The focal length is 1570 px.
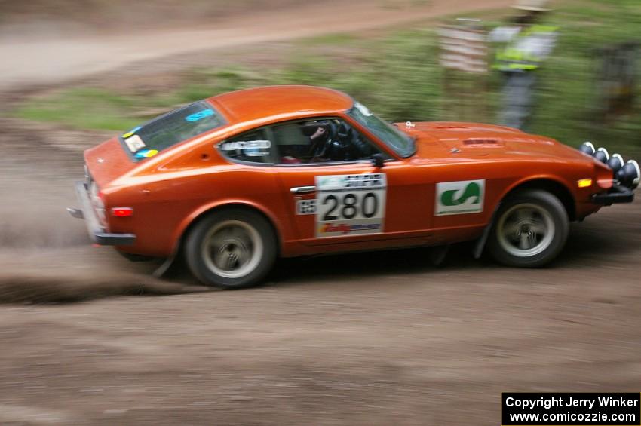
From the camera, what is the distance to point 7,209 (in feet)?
48.7

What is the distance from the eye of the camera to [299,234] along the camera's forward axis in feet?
39.8

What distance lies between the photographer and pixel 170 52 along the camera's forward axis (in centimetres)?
2819

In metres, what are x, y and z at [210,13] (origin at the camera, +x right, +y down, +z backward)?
(-2.46, -4.44, -34.91)

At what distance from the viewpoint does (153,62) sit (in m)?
26.5

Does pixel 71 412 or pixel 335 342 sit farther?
pixel 335 342

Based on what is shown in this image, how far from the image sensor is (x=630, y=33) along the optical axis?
2555cm

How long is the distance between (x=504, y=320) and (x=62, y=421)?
3.77 meters

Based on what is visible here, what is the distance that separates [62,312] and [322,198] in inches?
86.6

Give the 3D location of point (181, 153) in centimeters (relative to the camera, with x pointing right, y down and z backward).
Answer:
(-104, -45, -1173)

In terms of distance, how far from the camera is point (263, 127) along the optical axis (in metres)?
12.0

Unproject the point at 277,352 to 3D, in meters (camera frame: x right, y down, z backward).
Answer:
(-0.27, 0.87, -9.77)

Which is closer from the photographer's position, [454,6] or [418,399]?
[418,399]

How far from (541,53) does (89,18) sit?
1902cm

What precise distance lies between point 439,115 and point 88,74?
7.52 m

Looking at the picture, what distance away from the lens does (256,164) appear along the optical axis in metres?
11.9

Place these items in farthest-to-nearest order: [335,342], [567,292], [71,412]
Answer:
[567,292], [335,342], [71,412]

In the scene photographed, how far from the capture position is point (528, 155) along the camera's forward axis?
1284cm

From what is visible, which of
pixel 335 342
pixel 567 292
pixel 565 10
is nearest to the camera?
pixel 335 342

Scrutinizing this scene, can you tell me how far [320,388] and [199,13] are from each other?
26723 millimetres

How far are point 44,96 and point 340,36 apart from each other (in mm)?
7668

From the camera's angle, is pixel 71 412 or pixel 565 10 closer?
pixel 71 412

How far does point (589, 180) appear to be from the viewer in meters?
12.9
